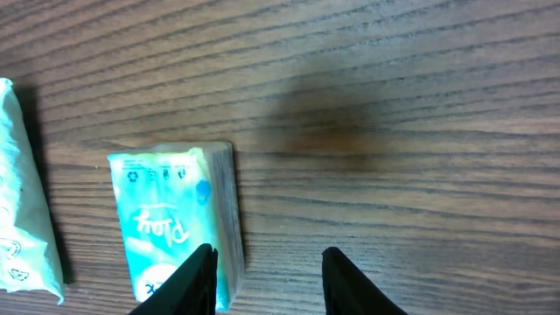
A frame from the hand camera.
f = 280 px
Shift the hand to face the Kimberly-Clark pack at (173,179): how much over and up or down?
Left by 0.042 m and up by 0.015 m
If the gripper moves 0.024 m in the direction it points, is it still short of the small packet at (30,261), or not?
Yep
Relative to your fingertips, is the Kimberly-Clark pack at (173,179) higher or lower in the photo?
Higher
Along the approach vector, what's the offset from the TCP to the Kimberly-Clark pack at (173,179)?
Approx. 0.027 m
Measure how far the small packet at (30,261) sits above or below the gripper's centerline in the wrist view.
Down by 0.046 m
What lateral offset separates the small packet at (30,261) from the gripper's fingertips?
Left by 0.136 m
